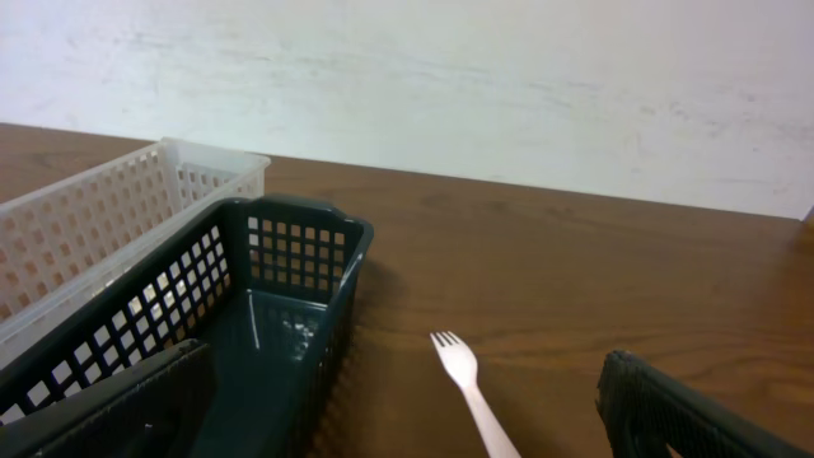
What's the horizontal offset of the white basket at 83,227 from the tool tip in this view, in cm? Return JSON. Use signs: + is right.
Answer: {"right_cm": -26.7}
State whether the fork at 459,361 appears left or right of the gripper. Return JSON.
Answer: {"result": "right"}
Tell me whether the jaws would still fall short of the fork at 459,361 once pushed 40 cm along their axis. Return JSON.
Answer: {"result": false}
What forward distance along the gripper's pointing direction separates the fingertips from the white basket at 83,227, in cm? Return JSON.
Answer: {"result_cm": 23.4}
